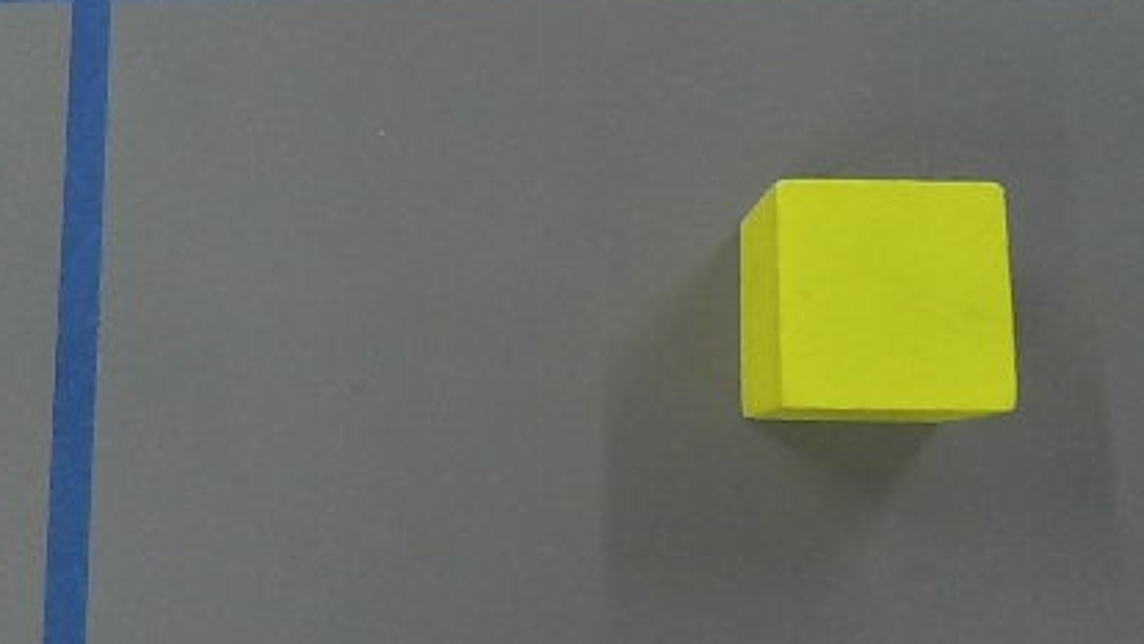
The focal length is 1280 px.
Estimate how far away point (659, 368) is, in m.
0.306
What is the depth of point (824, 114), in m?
0.317
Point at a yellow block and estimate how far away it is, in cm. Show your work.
Pixel: (885, 299)
Edge pixels: (878, 181), (878, 421)
Span in pixels = 421 - 181 = 240 px
True span ≈ 4.9 cm
Depth = focal length * true span / span in pixels = 1280 * 4.9 / 240 = 26.1 cm
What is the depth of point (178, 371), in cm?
30.7
